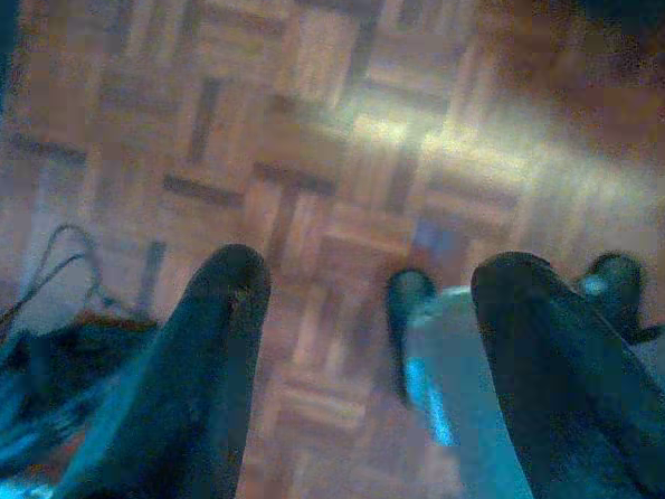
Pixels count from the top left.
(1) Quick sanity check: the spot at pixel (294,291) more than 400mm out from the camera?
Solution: yes
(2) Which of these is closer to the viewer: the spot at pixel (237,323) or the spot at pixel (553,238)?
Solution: the spot at pixel (237,323)
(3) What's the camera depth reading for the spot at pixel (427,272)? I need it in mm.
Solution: 635mm
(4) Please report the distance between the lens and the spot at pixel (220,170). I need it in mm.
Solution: 646mm
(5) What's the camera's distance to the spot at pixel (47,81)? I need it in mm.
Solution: 651mm
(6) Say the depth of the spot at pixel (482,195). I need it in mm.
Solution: 614mm
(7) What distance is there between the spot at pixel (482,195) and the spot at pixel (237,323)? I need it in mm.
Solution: 591mm
